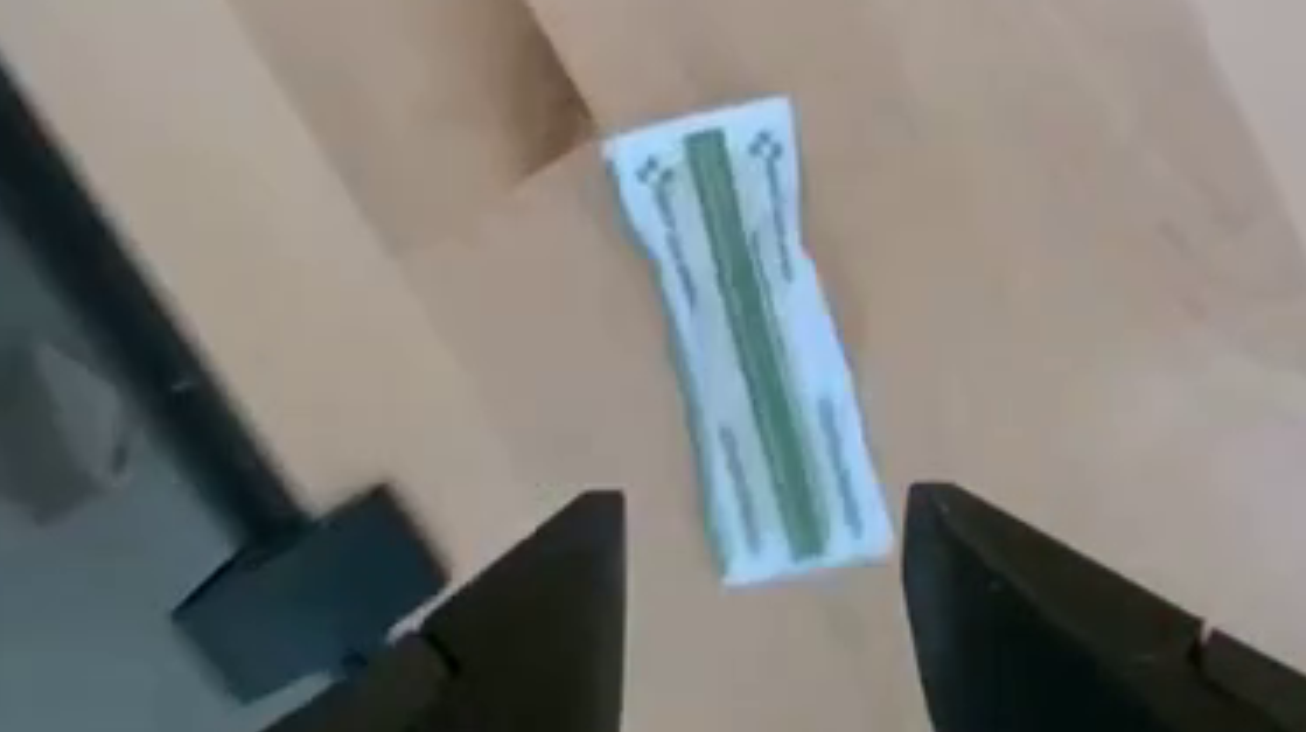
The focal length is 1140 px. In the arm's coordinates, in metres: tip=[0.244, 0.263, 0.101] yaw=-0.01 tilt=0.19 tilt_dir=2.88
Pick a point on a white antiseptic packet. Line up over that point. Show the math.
White antiseptic packet: pixel (705, 169)
Where the gripper would land: (817, 275)
Error right in the image ≈ -0.020 m
Error up in the image ≈ 0.018 m
Image right, in the arm's axes = (cos(yaw), sin(yaw)) = (cos(-0.01), sin(-0.01)) = (1.000, -0.010)
Image up, in the arm's axes = (-sin(yaw), cos(yaw)) = (0.010, 1.000)
Move = error right × image right + error up × image up = -0.020 × (1.000, -0.010) + 0.018 × (0.010, 1.000) = (-0.020, 0.018) m
New position = tip + move = (0.244, 0.263) + (-0.020, 0.018) = (0.224, 0.281) m
Length of the move = √((-0.020)² + 0.018²) = 0.027 m
Already lined up (within 0.02 m)? 0.027 ≥ 0.02, so no
